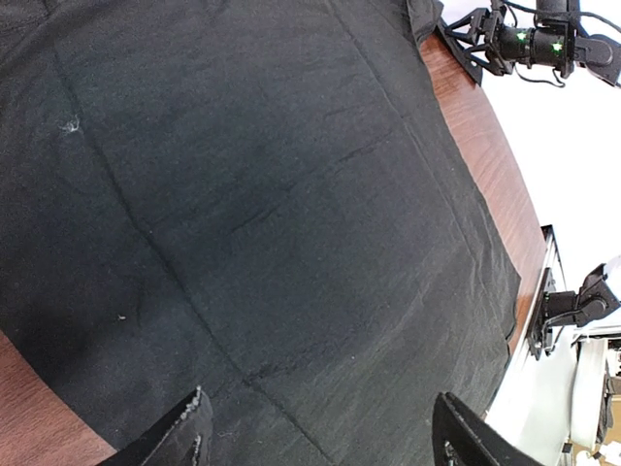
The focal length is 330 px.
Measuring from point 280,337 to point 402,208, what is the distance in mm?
160

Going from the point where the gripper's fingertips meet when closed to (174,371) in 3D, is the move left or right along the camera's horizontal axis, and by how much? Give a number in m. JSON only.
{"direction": "left", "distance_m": 0.078}

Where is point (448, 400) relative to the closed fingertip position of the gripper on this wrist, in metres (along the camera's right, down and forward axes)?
(0.037, -0.007, -0.010)

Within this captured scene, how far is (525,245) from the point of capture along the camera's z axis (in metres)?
0.482

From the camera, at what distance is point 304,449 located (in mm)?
185

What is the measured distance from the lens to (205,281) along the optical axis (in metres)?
0.172

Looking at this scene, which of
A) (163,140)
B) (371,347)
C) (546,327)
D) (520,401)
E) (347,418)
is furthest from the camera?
(546,327)

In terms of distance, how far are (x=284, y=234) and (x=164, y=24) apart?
0.175m

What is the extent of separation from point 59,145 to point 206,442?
6.37 inches

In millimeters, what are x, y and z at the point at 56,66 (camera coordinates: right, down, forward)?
(-157, -105, 132)

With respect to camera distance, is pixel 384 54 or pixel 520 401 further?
pixel 520 401

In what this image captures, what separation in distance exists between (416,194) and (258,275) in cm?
18.3

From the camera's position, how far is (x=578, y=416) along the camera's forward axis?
0.577 metres

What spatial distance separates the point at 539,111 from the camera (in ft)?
1.599

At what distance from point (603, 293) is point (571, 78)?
0.383 m

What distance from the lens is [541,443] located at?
45.7 centimetres

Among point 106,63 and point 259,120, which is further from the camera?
point 259,120

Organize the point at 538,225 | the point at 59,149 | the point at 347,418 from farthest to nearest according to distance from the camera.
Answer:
the point at 538,225
the point at 347,418
the point at 59,149

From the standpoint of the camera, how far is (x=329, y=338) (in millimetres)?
213

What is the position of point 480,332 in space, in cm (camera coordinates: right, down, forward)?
(18.3, 10.1, 33.0)

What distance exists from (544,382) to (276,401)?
56.4cm

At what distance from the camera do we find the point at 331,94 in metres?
0.259

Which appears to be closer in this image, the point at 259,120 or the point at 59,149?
the point at 59,149

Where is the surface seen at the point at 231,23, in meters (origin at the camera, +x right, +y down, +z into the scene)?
(-0.069, -0.172, 0.211)

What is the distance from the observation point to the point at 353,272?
9.32 inches

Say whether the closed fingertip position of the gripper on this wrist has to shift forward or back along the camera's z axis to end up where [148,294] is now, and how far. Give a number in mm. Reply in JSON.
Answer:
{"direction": "forward", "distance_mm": 60}

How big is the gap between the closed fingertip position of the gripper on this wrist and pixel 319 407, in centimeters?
12.0
